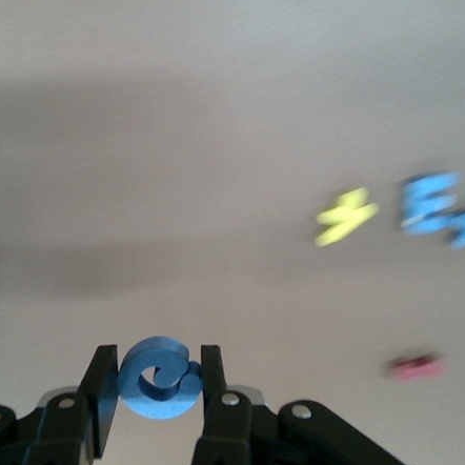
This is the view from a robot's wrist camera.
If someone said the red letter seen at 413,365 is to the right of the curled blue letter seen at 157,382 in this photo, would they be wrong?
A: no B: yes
A
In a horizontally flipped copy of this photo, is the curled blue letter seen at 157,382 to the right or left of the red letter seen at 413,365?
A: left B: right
B
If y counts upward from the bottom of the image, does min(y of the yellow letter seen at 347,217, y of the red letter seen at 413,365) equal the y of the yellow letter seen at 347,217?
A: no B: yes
A
